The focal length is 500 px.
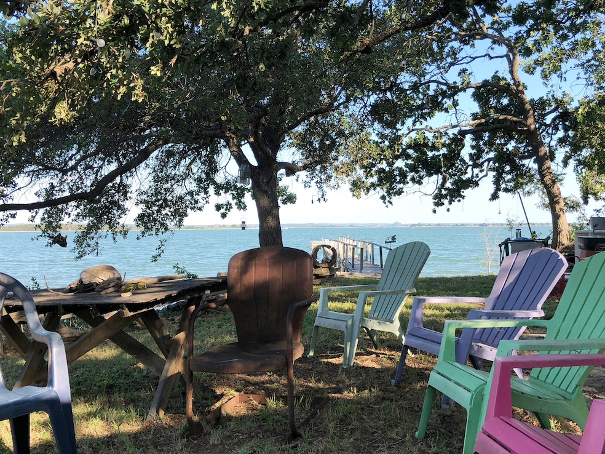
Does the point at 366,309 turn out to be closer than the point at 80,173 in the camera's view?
Yes

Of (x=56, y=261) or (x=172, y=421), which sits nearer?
(x=172, y=421)

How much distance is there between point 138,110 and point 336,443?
20.2 feet

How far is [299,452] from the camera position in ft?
8.61

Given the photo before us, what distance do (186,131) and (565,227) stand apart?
9636 mm

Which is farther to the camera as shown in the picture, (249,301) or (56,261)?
(56,261)

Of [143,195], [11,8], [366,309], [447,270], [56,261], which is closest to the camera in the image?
[11,8]

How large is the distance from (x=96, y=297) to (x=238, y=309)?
915 mm

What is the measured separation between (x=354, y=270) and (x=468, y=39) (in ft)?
25.2

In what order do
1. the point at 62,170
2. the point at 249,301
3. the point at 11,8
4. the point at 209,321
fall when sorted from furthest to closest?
the point at 62,170
the point at 209,321
the point at 249,301
the point at 11,8

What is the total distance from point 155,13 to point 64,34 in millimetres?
493

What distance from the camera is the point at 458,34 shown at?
20.8 feet

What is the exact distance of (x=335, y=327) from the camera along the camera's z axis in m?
4.23

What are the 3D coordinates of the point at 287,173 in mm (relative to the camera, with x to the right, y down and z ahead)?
(-342, -1218, 11387)

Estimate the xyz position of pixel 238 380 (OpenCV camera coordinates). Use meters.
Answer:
(-0.49, 1.19, 3.93)

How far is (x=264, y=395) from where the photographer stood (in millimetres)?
3532

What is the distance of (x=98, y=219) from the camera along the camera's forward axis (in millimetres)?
10033

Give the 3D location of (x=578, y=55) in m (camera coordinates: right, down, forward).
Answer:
(6.30, -3.91, 11.20)

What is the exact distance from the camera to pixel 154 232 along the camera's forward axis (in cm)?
1088

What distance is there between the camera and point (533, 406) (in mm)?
2233

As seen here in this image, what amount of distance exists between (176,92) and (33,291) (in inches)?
150

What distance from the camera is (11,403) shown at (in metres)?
2.06

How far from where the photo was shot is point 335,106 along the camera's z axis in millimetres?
9312
